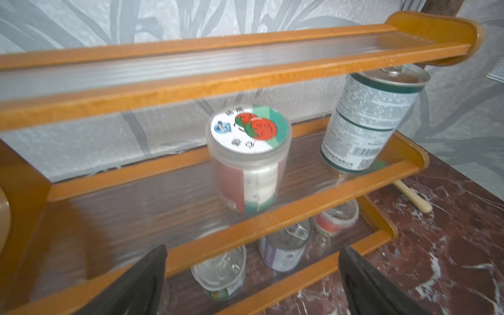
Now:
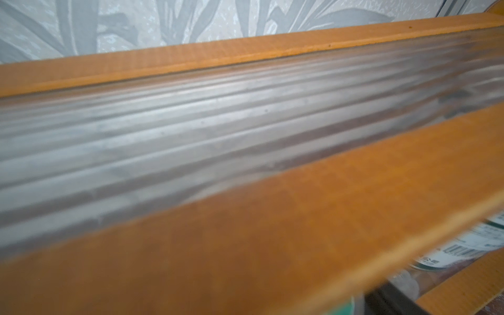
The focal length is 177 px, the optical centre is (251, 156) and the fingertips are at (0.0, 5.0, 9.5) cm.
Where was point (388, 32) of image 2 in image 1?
[318, 32]
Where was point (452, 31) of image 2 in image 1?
[356, 33]
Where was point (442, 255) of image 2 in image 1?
[353, 158]
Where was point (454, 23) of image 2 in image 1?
[358, 29]
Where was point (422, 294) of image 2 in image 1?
[343, 182]
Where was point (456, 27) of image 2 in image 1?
[359, 31]
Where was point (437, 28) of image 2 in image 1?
[348, 31]
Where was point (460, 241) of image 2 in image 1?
[356, 144]
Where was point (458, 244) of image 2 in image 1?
[356, 146]
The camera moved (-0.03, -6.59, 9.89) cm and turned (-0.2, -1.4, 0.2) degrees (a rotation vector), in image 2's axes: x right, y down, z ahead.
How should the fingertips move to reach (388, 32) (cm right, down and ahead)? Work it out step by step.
In image 1: (318, 32)
Lens distortion: small
With the camera's turn undone = (318, 32) rotated by (0.2, 1.4, -0.2) degrees = (323, 30)
Shift in x = 323 − 388 = -65 px
Pixels from centre = 323 − 251 = 72 px
Depth = (focal length × move right − pixels from centre × move ahead) / shift = (177 × (-0.03) − 72 × 9.89) / (-65) = (-5.31 − 712.08) / (-65) = -717.39 / (-65) = 11.0 cm
Right of the camera ≈ 8.6 cm
Down from the camera ≈ -7.3 cm
Offset = (right, down, depth) − fingertips = (8.6, -7.3, 11.0) − (0.0, 5.0, 9.5) = (8.6, -12.3, 1.5) cm
Would the fingertips close on that exact spot? no
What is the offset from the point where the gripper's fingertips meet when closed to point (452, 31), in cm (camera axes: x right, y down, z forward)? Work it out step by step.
In image 1: (356, 33)
Lens distortion: small
With the camera's turn undone = (356, 33) rotated by (0.2, 1.4, -0.2) degrees = (362, 30)
Shift in x = 362 − 452 = -90 px
Pixels from centre = 362 − 251 = 111 px
Depth = (focal length × move right − pixels from centre × move ahead) / shift = (177 × (-0.03) − 111 × 9.89) / (-90) = (-5.31 − 1097.79) / (-90) = -1103.1 / (-90) = 12.3 cm
Right of the camera ≈ 14.0 cm
Down from the camera ≈ -8.2 cm
Offset = (right, down, depth) − fingertips = (14.0, -8.2, 12.3) − (0.0, 5.0, 9.5) = (14.0, -13.2, 2.8) cm
Would the fingertips close on that exact spot? no
